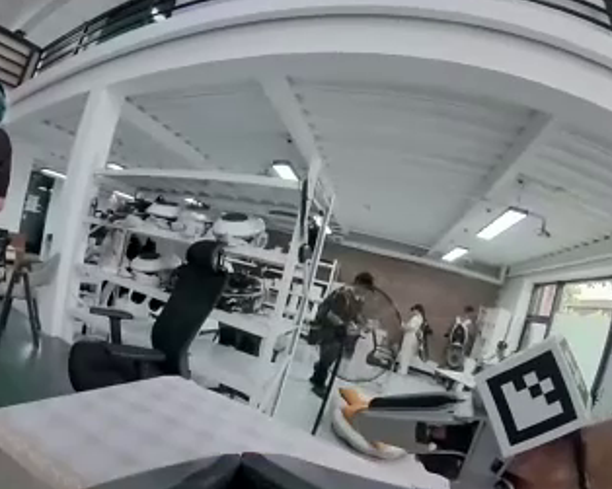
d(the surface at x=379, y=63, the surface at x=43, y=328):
10.7 ft.
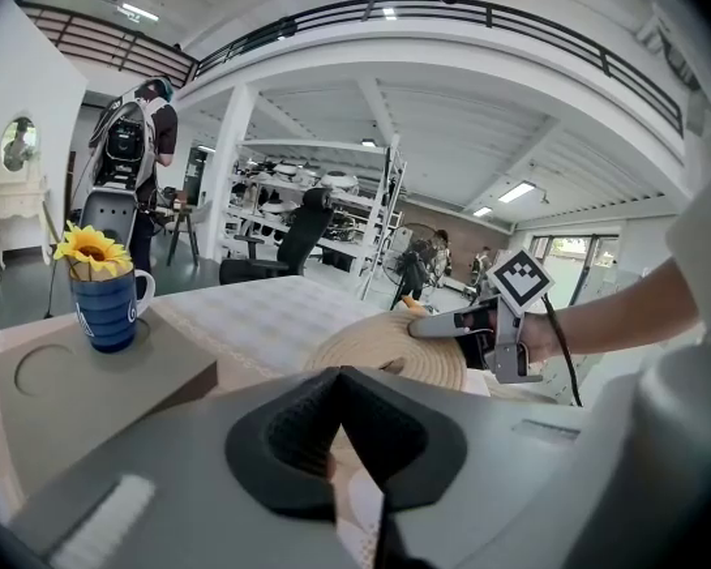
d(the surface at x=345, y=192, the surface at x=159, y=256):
7.9 ft.
